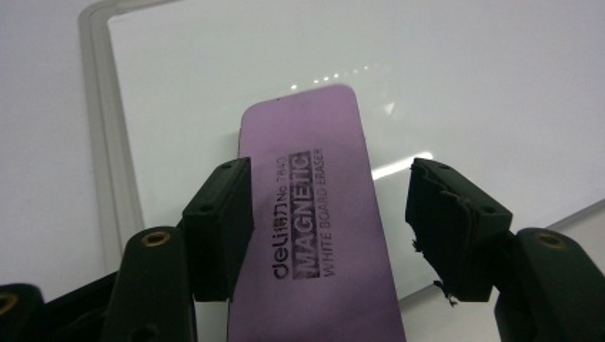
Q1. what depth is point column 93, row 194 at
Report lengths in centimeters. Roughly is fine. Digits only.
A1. 15

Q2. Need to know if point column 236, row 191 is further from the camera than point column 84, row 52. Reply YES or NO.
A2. NO

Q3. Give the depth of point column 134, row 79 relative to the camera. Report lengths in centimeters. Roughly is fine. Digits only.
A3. 19

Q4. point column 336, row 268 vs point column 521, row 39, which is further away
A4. point column 521, row 39

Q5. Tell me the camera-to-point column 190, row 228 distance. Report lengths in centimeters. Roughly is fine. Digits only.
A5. 7

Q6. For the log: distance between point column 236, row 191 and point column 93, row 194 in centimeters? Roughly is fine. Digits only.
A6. 11

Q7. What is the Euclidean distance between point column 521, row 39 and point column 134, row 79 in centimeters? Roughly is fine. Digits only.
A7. 25

